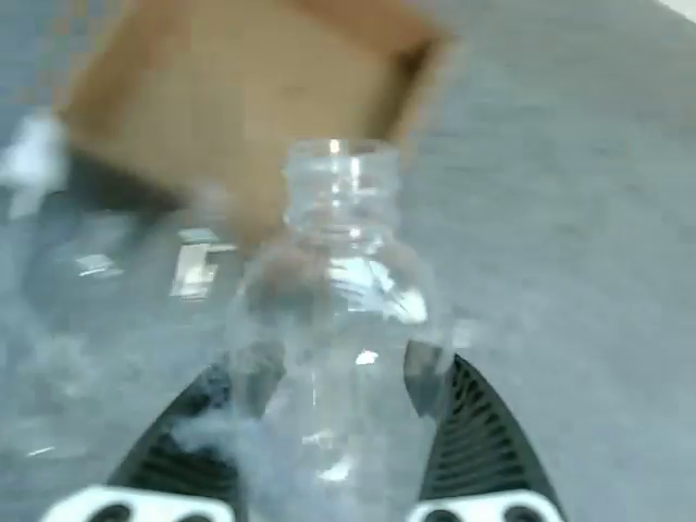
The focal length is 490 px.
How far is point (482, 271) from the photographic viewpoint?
0.936 feet

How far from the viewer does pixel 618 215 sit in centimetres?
31.1

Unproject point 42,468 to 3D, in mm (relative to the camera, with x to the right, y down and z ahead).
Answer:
(-146, 95, 225)

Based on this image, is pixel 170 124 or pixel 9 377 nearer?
pixel 9 377

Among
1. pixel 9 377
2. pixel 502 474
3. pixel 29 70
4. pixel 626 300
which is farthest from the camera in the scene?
pixel 626 300

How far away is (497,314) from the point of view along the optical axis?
0.282m

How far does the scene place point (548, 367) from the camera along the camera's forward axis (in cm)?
28.1

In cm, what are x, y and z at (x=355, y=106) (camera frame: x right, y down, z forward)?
(-0.3, -9.1, 28.8)

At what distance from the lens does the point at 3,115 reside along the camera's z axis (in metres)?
0.253

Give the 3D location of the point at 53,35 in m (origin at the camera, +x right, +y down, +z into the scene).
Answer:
(-0.167, -0.123, 0.266)

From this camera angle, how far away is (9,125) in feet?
0.827

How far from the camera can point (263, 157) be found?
27.2 centimetres

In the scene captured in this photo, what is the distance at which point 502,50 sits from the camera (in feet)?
1.050

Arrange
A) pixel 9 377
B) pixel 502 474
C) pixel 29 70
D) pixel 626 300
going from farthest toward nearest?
pixel 626 300 > pixel 29 70 > pixel 9 377 > pixel 502 474

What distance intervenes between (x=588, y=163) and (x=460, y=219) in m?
0.098

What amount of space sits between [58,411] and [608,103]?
1.202ft

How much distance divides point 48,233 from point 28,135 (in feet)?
0.158

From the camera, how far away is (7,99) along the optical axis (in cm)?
25.4

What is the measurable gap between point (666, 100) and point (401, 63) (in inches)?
7.46

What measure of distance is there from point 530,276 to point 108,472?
0.799ft

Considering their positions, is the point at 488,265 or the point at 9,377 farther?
the point at 488,265

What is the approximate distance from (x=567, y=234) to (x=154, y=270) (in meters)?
0.238

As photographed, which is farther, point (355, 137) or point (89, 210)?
point (355, 137)
